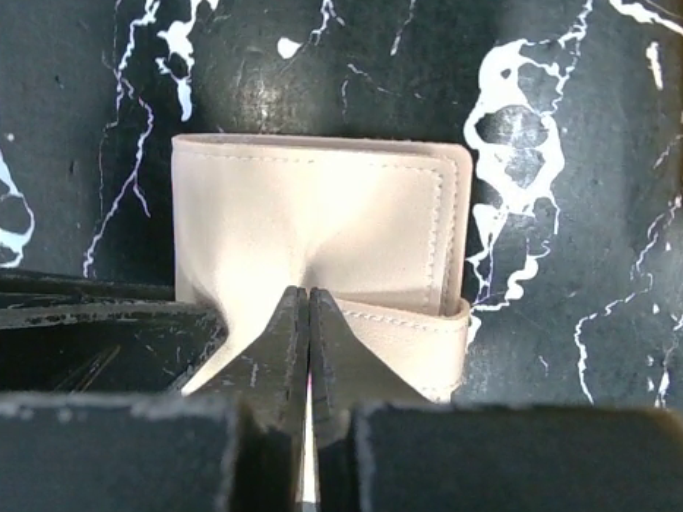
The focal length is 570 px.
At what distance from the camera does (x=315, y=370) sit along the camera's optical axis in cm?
9.5

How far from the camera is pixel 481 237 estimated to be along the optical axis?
0.516ft

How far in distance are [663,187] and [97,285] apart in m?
0.15

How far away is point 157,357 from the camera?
0.14m

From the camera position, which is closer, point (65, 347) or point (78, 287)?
point (65, 347)

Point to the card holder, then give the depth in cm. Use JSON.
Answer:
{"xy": [312, 220], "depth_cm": 14.7}

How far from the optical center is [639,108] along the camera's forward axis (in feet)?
0.46

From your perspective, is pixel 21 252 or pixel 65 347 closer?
pixel 65 347

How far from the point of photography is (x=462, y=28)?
0.466ft

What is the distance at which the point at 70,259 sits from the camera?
180mm

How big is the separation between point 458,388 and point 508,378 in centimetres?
1.5

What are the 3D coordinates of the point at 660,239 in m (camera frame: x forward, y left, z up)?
(0.150, -0.082, 0.004)

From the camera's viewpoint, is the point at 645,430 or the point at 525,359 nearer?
the point at 645,430

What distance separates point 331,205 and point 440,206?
27 millimetres

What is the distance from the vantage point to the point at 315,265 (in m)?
0.15

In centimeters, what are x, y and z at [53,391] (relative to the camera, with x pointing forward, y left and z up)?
(12.3, 6.3, -2.9)

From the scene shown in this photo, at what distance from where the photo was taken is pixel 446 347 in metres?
0.15

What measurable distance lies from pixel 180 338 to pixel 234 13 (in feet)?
0.29
